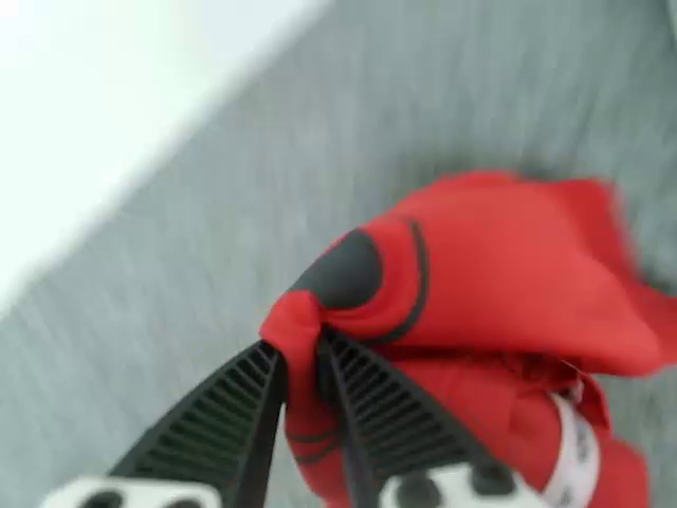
Where along the depth axis is pixel [523, 141], counting from the camera? [centimeters] -> 34.4 cm.
At what distance from the camera does pixel [175, 64] appear? [centimeters] -> 45.0 cm.
Check whether the distance from the camera to pixel [85, 433] is below 20 cm. -> No.
Guess how far pixel [652, 187] is from the lens. [centimeters] -> 30.6 cm.
